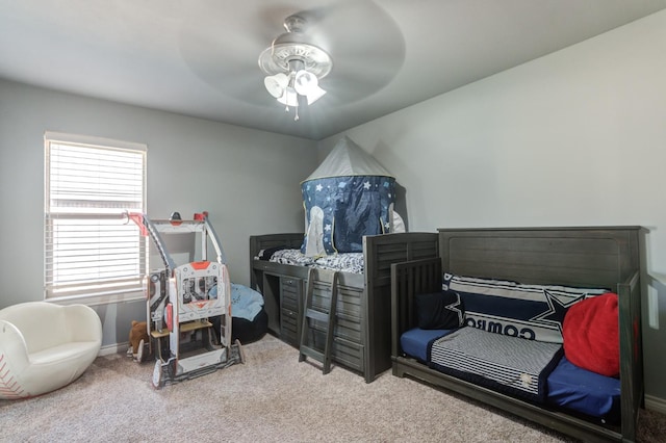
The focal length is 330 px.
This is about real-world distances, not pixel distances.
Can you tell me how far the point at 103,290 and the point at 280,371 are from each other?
1.96 meters

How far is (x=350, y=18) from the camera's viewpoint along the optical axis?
2020 millimetres

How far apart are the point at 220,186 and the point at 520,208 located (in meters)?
3.21

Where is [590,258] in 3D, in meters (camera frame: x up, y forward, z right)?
(-0.26, 2.33, 1.84)

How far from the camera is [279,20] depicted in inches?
79.8

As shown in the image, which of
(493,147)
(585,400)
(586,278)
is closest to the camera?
(585,400)

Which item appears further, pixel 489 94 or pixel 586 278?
pixel 489 94

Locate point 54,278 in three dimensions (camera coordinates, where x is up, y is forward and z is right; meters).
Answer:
(-0.52, 2.99, -2.56)

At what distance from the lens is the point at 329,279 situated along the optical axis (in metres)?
2.94

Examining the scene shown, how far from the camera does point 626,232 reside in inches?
85.8

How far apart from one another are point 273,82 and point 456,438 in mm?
2477

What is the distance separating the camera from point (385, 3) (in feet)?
6.28

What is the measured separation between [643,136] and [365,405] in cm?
257

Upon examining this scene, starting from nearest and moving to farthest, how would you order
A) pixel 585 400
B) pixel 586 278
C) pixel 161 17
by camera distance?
1. pixel 585 400
2. pixel 161 17
3. pixel 586 278

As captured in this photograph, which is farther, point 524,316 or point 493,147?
point 493,147

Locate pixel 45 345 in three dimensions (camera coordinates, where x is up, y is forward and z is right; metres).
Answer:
(-1.02, 2.67, -2.35)

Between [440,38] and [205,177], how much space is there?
112 inches

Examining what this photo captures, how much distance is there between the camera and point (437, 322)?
2.60 m

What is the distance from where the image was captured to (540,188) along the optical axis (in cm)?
260

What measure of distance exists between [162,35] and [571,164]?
10.0 ft

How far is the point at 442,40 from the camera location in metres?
2.30

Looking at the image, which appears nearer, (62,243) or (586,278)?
(586,278)

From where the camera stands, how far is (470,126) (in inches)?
120
